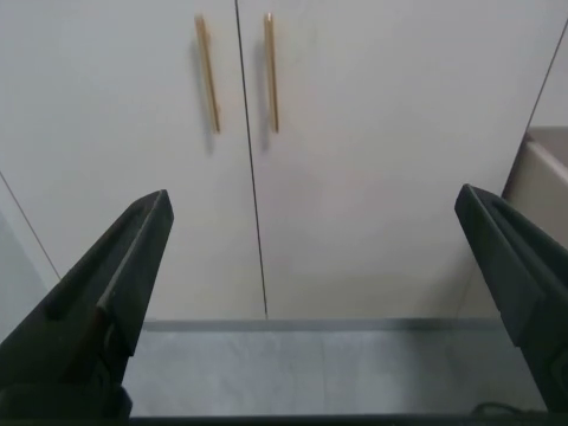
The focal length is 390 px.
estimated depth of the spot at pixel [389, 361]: 82 centimeters
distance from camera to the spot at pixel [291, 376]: 81 centimeters
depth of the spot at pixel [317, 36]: 47 centimeters
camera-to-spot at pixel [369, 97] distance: 52 centimeters
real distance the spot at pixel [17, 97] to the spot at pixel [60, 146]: 8 centimeters
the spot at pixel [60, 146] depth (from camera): 56 centimeters
